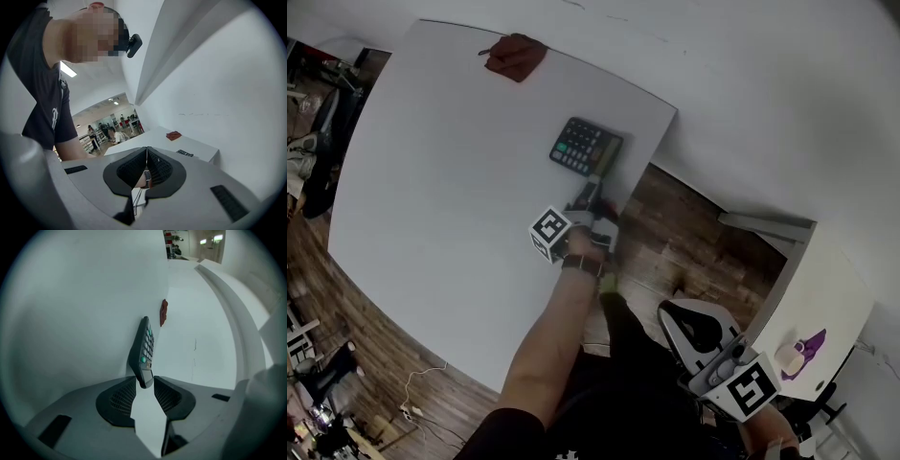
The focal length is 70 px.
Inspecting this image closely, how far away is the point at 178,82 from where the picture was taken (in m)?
0.397

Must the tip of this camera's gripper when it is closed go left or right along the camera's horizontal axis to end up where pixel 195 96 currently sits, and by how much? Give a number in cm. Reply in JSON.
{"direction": "right", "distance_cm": 29.2}

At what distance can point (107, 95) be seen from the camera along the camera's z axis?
2.169m

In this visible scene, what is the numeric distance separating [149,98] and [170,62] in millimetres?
689

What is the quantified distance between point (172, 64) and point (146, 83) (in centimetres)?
46.0

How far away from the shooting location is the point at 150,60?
0.384 metres

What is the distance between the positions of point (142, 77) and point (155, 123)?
0.896m

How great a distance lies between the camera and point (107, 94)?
2164 mm

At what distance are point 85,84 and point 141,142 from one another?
285.2 cm

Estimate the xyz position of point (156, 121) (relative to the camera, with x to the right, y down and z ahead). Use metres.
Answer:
(0.213, 0.133, 1.149)

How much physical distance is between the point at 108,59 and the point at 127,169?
92.84 inches

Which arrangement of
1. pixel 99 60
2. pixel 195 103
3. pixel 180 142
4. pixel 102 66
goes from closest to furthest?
pixel 195 103, pixel 180 142, pixel 99 60, pixel 102 66

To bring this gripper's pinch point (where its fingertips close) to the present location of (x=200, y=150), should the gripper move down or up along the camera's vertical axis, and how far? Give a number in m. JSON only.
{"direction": "down", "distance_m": 0.179}

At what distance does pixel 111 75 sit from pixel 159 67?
7.869 ft

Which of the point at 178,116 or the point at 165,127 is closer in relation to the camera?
the point at 178,116

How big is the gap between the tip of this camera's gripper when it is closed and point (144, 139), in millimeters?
778

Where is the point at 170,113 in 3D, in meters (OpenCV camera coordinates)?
(0.260, 0.001, 0.657)

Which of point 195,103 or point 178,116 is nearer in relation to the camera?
point 195,103

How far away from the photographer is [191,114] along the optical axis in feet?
1.306

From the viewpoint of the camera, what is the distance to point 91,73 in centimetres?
170.4

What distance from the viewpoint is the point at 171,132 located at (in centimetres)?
67.4

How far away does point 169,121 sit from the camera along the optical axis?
725 millimetres

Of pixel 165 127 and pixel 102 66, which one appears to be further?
pixel 102 66

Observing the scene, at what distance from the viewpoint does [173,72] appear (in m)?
0.385

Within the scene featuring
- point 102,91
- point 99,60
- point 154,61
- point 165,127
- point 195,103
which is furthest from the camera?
point 102,91

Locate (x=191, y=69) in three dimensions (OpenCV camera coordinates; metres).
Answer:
(0.238, -0.226, 0.263)

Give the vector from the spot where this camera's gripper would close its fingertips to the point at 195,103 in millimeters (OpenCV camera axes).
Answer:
(306, -110, 231)
